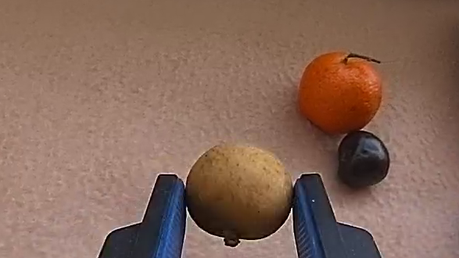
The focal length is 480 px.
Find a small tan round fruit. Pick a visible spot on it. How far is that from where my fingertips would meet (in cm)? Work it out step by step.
Where the fingertips would meet: at (239, 189), depth ≈ 13.1 cm
Small tan round fruit: at (238, 185), depth ≈ 11.3 cm
Ahead = object depth - fingertip depth = 11.3 - 13.1 = -1.8 cm
Right of the fingertips ≈ 0.0 cm
Down from the fingertips ≈ -0.6 cm
Total distance = √(ahead² + right² + down²) = √((-1.8)² + 0.0² + (-0.6)²) = 1.9 cm
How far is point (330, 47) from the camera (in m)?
0.250
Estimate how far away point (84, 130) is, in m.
0.171
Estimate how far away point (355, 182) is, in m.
0.191
